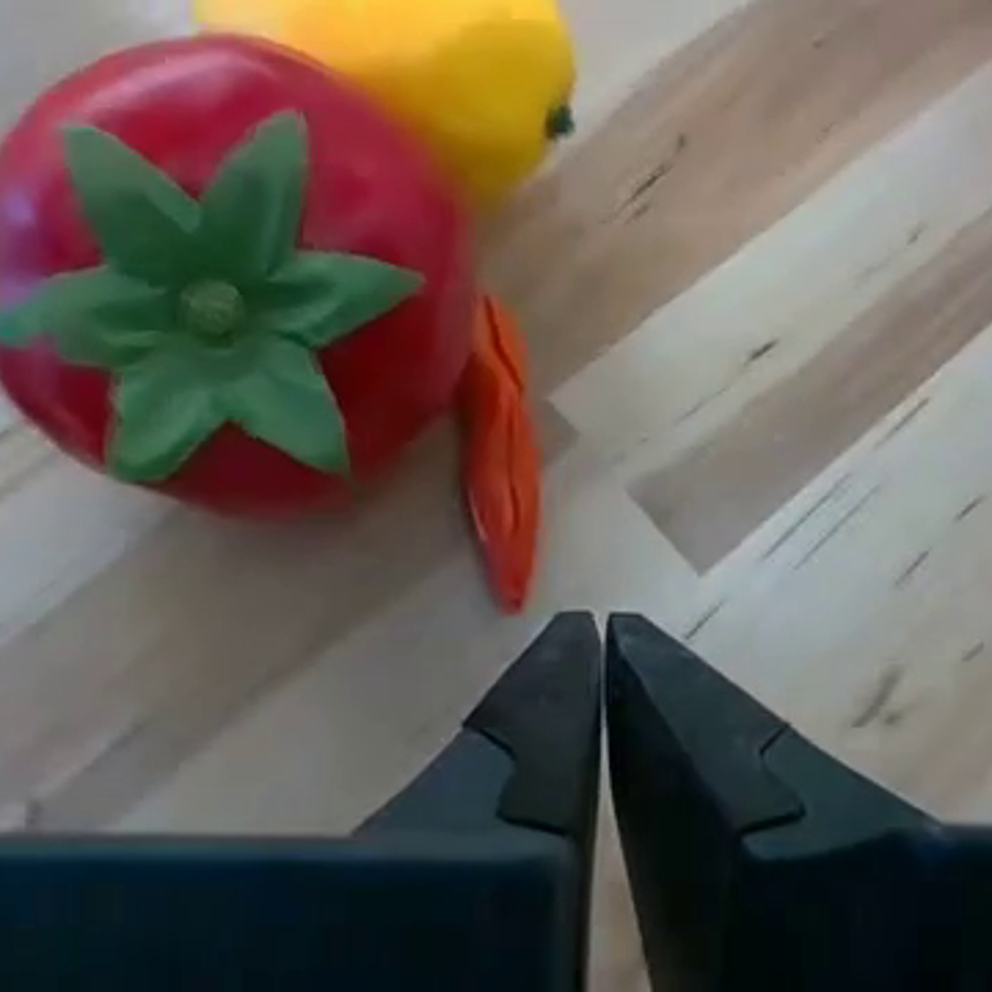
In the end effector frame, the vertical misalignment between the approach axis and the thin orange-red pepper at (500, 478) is 0.7 cm up.
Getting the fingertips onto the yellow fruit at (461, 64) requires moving 2.0 cm left, 7.2 cm up and 5.4 cm forward.
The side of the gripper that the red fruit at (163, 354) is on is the left.
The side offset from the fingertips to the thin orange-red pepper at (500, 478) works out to 1.5 cm left.
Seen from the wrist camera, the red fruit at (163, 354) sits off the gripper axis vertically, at 3.6 cm up.
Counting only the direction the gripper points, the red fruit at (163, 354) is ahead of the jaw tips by 0.6 cm.
